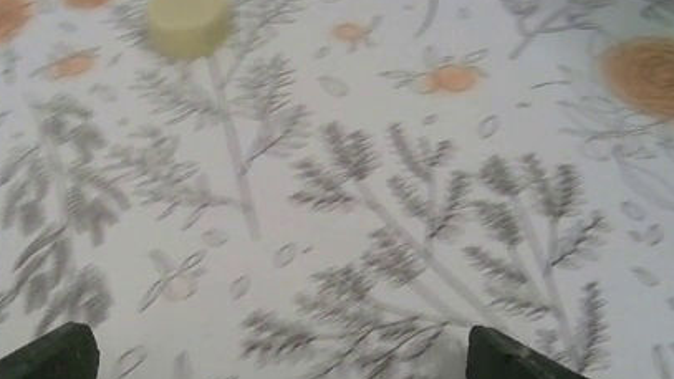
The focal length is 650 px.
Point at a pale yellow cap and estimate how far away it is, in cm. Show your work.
Pixel: (189, 14)
Edges: (146, 20), (231, 20)
Span in pixels = 231 - 146 = 85 px
Physical span ≈ 3.0 cm
Distance from the camera = focal length · physical span / span in pixels = 650 · 3.0 / 85 = 22.9 cm
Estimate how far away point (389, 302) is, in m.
0.164
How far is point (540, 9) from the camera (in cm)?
22.8
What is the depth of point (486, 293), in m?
0.163
